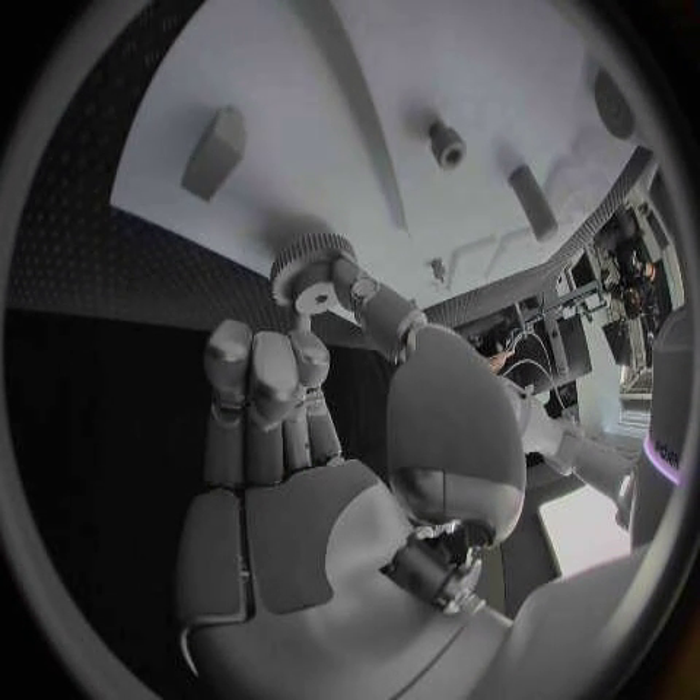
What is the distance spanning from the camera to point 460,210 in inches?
4.51

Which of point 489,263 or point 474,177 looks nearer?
point 474,177

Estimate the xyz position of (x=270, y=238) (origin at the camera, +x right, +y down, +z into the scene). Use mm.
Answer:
(-49, -60, 118)

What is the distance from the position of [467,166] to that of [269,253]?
135 mm

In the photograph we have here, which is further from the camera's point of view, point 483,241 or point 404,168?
point 483,241

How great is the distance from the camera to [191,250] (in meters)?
0.105

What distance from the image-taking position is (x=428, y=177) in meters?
0.084

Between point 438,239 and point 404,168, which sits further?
point 438,239

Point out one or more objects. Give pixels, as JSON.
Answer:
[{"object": "gear", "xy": [311, 279]}, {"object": "block", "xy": [216, 150]}, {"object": "board", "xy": [292, 88]}]

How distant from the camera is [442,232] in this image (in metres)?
0.142

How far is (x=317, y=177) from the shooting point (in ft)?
0.281

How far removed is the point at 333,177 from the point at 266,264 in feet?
0.261

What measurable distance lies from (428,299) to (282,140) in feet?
0.975

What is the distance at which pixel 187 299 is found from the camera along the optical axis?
0.148 m

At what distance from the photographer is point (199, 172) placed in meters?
0.042

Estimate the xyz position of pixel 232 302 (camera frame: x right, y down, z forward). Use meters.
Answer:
(-0.114, -0.039, 0.180)

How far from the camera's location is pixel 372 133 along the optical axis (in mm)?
69

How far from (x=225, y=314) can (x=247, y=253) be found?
0.100 metres
